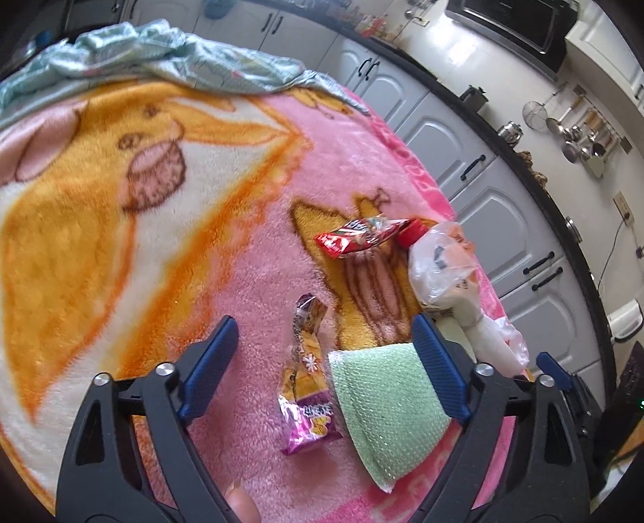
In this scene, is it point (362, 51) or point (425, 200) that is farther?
point (362, 51)

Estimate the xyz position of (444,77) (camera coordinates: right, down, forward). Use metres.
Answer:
(0.798, -1.158, 1.152)

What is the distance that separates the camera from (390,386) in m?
0.12

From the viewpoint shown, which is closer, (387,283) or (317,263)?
(317,263)

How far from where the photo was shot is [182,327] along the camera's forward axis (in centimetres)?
10.7

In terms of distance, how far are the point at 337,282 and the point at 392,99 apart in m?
1.10

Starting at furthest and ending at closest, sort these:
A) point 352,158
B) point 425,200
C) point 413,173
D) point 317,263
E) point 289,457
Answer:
1. point 413,173
2. point 425,200
3. point 352,158
4. point 317,263
5. point 289,457

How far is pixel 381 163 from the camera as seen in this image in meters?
0.33

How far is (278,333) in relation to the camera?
0.13m

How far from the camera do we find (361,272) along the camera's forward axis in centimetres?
19.1

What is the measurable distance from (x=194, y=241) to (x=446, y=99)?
1.00 meters

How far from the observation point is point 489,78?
0.92 meters

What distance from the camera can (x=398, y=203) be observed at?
28.4 centimetres

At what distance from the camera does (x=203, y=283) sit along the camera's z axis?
0.410 ft

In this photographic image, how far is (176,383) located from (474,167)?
0.94m

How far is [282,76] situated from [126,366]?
424mm

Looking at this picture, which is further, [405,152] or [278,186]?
[405,152]

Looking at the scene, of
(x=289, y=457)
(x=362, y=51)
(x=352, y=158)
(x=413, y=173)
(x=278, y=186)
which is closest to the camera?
(x=289, y=457)

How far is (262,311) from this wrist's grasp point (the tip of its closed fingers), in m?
0.03

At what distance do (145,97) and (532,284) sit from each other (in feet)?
3.26

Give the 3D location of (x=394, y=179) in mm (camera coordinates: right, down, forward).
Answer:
(99, -105, 318)

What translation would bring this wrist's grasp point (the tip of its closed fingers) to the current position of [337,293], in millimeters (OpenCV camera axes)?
(11, -9, 38)

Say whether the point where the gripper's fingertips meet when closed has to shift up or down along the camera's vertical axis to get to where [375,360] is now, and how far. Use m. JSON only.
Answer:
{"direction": "down", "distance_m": 0.021}

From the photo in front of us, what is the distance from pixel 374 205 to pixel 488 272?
0.71 m

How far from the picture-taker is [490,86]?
0.94m

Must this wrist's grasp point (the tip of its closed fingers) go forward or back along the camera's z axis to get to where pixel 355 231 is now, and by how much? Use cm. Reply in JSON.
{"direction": "forward", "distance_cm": 5.6}

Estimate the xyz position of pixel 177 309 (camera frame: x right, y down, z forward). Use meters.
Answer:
(-0.074, 0.028, 0.110)
